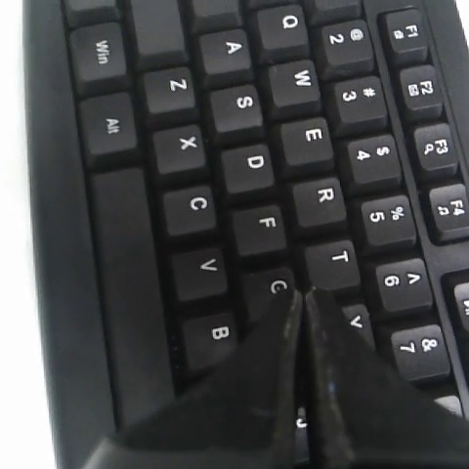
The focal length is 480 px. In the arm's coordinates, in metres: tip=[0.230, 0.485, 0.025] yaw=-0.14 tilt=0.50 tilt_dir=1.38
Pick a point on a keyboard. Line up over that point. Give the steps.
Keyboard: pixel (234, 153)
Where the gripper would land: (299, 341)
Error right in the image ≈ -0.021 m
Error up in the image ≈ 0.055 m
Image right, in the arm's axes = (cos(yaw), sin(yaw)) = (cos(-0.14), sin(-0.14)) = (0.990, -0.140)
Image up, in the arm's axes = (-sin(yaw), cos(yaw)) = (0.140, 0.990)
Move = error right × image right + error up × image up = -0.021 × (0.990, -0.140) + 0.055 × (0.140, 0.990) = (-0.013, 0.057) m
Goal = tip + move = (0.230, 0.485) + (-0.013, 0.057) = (0.217, 0.542) m
Length of the move = √((-0.013)² + 0.057²) = 0.058 m
Lined up before the move (within 0.02 m)? 0.058 ≥ 0.02, so no
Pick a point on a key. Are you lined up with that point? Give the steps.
Key: pixel (107, 122)
Where the gripper would land: (299, 341)
Error right in the image ≈ -0.059 m
Error up in the image ≈ 0.063 m
Image right, in the arm's axes = (cos(yaw), sin(yaw)) = (cos(-0.14), sin(-0.14)) = (0.990, -0.140)
Image up, in the arm's axes = (-sin(yaw), cos(yaw)) = (0.140, 0.990)
Move = error right × image right + error up × image up = -0.059 × (0.990, -0.140) + 0.063 × (0.140, 0.990) = (-0.050, 0.071) m
Goal = tip + move = (0.230, 0.485) + (-0.050, 0.071) = (0.180, 0.556) m
Length of the move = √((-0.050)² + 0.071²) = 0.087 m
Lined up (within 0.02 m)? 0.087 ≥ 0.02, so no
